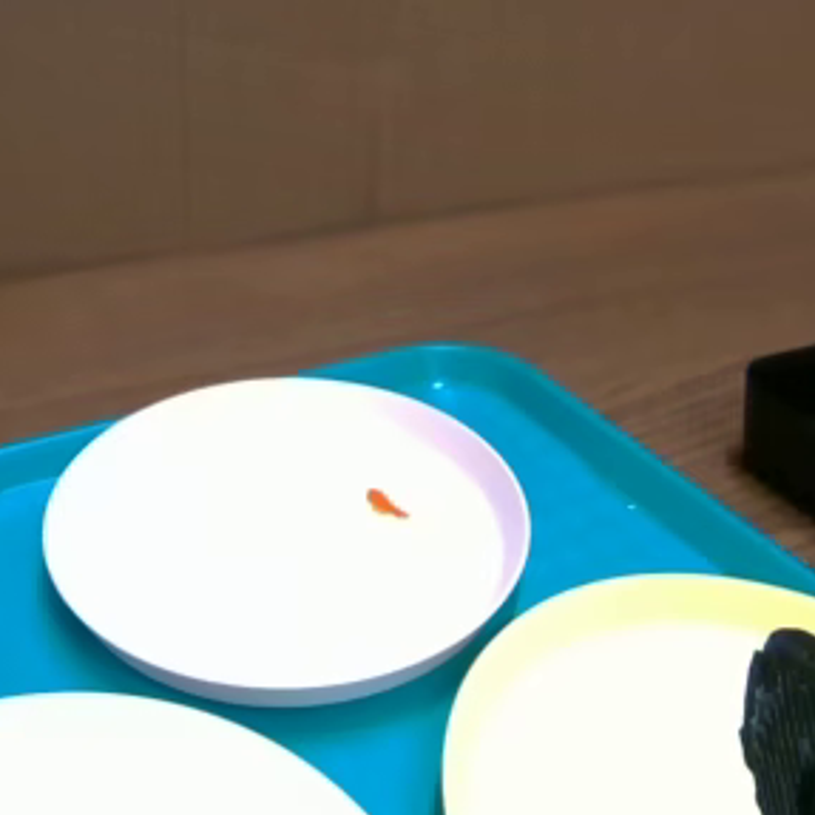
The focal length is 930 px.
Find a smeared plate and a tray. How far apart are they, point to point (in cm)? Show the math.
Smeared plate: at (288, 523), depth ~ 37.7 cm
Tray: at (628, 521), depth ~ 38.4 cm
Offset in the image plane ~ 14.2 cm
Depth offset = 38.4 - 37.7 = 0.7 cm
Straight-line distance = sqrt(offset in the image plane**2 + depth offset**2) = sqrt(14.2**2 + 0.7**2) = 14.2 cm
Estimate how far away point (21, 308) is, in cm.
57.0
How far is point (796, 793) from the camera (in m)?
0.087
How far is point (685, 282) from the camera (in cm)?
60.0
